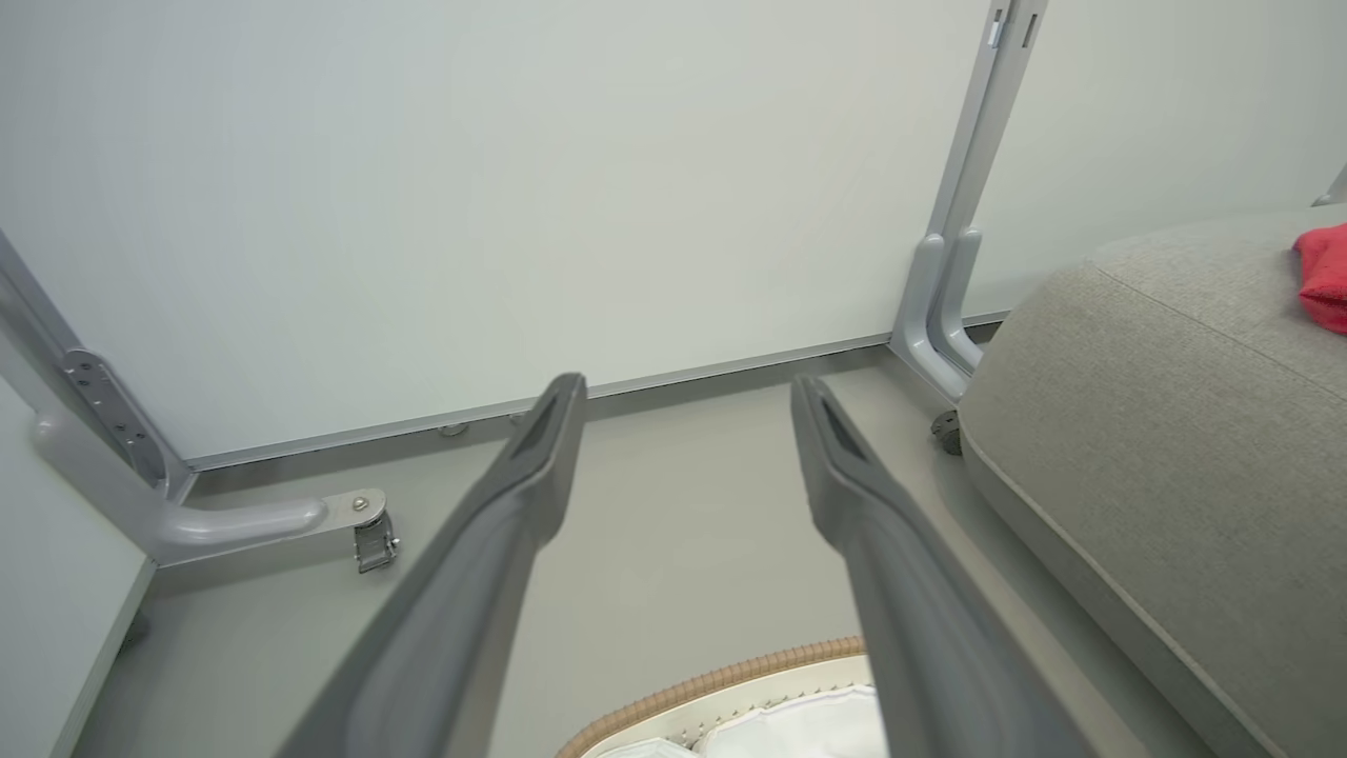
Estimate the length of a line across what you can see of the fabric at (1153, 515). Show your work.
Real size ≈ 38.5 cm
Endpoints: (1153, 235), (1153, 682)
Apparent size = 682 − 235 = 447 px
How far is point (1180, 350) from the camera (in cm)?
36.5
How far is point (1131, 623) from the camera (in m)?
0.412
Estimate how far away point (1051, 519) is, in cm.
46.7
